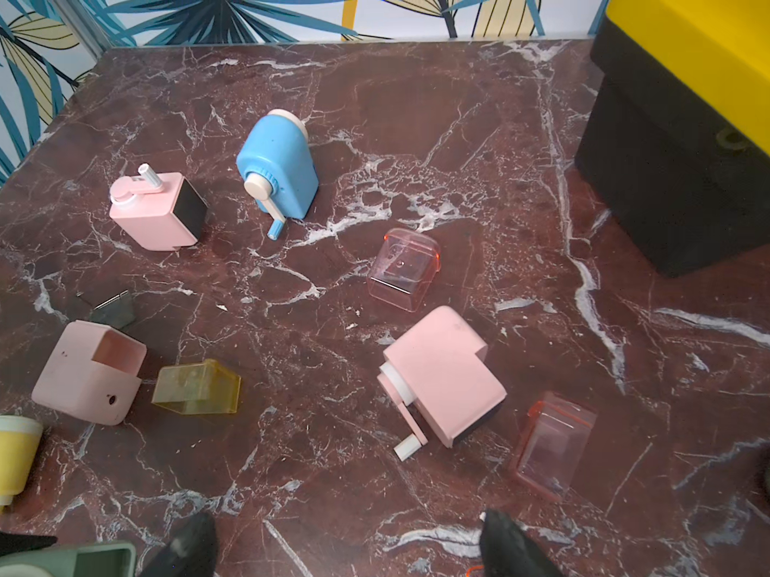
Question: left or right of the jaws: the glossy pink sharpener at pixel (x=88, y=383)
Return JSON.
Answer: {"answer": "left"}

Question: In the direction the gripper is pointing, how far off is the glossy pink sharpener at pixel (x=88, y=383)? [centimetres] A rough figure will do. Return JSON.
Answer: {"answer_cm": 20}

